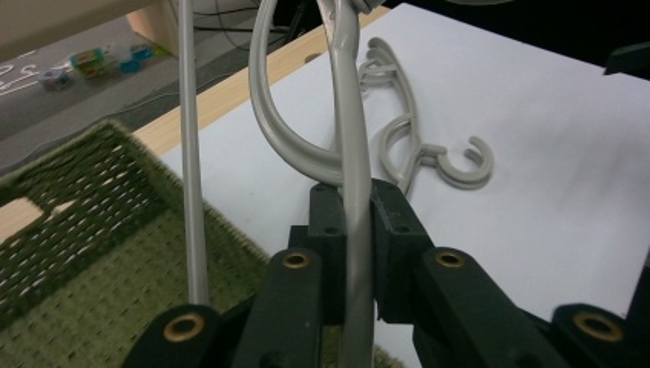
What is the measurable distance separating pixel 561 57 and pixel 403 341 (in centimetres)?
54.8

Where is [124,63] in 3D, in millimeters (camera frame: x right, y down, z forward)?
(-1027, -619, 1694)

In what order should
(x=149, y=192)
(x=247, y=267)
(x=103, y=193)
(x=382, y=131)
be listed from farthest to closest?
1. (x=382, y=131)
2. (x=149, y=192)
3. (x=103, y=193)
4. (x=247, y=267)

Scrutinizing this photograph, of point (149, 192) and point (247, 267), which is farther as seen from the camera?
point (149, 192)

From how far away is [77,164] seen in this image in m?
0.292

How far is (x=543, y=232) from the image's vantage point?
357mm

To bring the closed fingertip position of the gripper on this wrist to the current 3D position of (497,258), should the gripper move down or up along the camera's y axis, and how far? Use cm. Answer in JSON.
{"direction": "down", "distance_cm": 6.9}

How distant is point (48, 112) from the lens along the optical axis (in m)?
1.502

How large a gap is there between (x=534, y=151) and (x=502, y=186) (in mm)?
82

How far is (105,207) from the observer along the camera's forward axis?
335 mm

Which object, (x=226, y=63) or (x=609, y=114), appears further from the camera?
(x=226, y=63)

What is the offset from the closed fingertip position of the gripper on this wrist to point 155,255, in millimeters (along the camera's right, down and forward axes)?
(-182, 65, 224)

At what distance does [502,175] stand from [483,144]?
0.044m

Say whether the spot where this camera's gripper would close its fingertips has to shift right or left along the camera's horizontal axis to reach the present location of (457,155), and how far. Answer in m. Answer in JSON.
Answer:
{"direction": "right", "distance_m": 0.161}

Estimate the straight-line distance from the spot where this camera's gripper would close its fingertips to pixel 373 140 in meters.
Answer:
0.343

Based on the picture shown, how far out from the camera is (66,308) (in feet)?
1.002

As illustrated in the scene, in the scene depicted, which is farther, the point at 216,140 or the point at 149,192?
the point at 216,140

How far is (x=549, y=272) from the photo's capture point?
0.329 meters

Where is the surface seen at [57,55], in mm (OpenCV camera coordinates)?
(-1434, -688, 1767)

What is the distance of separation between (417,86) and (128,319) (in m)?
0.474

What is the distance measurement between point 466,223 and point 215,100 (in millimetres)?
411

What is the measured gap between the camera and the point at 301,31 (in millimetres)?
1584

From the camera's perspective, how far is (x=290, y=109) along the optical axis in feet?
1.589

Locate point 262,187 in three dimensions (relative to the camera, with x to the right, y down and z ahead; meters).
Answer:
(-0.074, 0.004, 0.397)

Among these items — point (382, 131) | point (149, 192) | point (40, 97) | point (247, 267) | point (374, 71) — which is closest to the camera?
point (247, 267)

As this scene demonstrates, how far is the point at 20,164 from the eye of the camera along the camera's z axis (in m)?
1.310

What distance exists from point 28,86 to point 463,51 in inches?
78.67
